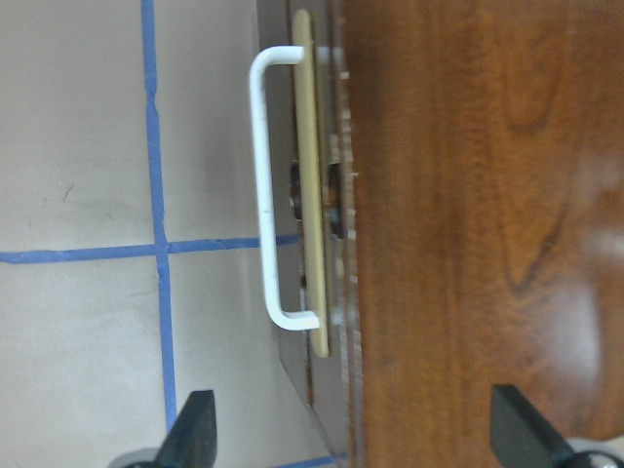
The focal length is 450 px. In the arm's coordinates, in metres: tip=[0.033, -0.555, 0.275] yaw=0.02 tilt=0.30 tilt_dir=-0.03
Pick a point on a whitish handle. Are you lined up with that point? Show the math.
Whitish handle: at (283, 54)
Going straight down, the gripper lands at: (274, 304)
Offset right in the image ≈ 0.008 m
Offset up in the image ≈ 0.148 m
Image right, in the arm's axes = (cos(yaw), sin(yaw)) = (cos(0.02), sin(0.02)) = (1.000, 0.020)
Image up, in the arm's axes = (-sin(yaw), cos(yaw)) = (-0.020, 1.000)
Move = offset right · image right + offset up · image up = 0.008 · (1.000, 0.020) + 0.148 · (-0.020, 1.000) = (0.005, 0.148) m
Target = tip + move = (0.033, -0.555) + (0.005, 0.148) = (0.038, -0.407) m
Length of the move = √(0.005² + 0.148²) = 0.148 m
Lined up (within 0.02 m)? 0.148 ≥ 0.02, so no
